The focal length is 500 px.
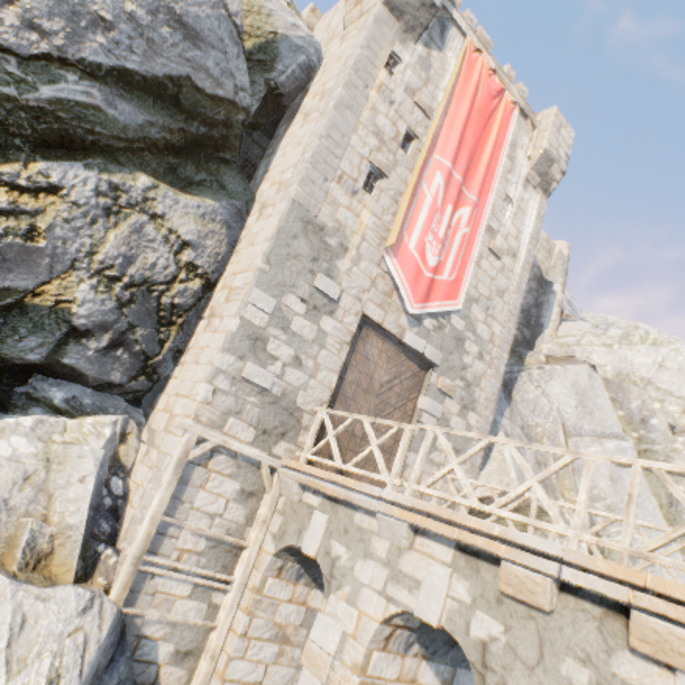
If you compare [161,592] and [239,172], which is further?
[239,172]

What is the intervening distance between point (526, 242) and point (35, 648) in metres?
16.4

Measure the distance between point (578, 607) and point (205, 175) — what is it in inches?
437

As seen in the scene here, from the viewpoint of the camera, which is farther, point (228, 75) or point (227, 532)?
point (228, 75)

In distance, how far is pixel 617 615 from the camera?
18.5 ft

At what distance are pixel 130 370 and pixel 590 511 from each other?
9.63 m

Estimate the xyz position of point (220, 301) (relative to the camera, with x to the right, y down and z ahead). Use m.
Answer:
(-2.78, -0.95, 11.18)

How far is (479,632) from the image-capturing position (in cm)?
655

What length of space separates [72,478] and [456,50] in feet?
50.1

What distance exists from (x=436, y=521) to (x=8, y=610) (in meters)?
6.02

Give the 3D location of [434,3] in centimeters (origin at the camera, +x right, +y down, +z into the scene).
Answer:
(255, -945, 1356)

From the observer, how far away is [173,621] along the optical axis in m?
9.34

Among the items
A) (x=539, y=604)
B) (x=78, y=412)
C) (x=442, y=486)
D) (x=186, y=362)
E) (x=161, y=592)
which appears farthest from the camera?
(x=442, y=486)

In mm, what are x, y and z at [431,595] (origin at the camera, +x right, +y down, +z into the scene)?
(1212, 3463, 7141)

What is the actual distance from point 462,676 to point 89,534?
6907 mm

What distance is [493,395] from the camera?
1569 centimetres

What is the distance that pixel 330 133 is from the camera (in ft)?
38.5

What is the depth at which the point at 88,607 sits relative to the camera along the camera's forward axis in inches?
300

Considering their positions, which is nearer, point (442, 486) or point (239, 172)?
point (239, 172)

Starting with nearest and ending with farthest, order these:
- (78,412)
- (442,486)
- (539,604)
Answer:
(539,604) → (78,412) → (442,486)

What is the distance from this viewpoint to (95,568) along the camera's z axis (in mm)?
8661

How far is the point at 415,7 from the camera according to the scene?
1336 cm

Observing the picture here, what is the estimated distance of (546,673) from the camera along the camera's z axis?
5.85 metres
